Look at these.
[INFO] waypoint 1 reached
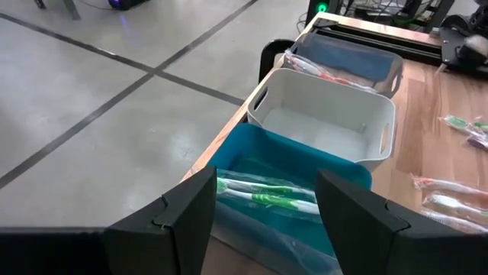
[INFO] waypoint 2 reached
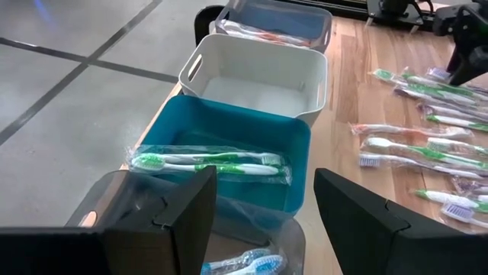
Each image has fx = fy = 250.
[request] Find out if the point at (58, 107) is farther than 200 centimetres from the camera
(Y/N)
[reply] N
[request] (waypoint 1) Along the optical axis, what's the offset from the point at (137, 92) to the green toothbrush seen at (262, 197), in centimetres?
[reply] Approximately -160.3 centimetres
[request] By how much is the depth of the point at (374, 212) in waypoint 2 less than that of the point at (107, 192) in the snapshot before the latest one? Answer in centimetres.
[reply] 123.9 centimetres
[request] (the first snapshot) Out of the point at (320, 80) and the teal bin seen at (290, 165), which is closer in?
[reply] The teal bin seen at (290, 165)
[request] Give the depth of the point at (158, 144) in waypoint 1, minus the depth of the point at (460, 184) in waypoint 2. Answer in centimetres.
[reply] 120.8 centimetres
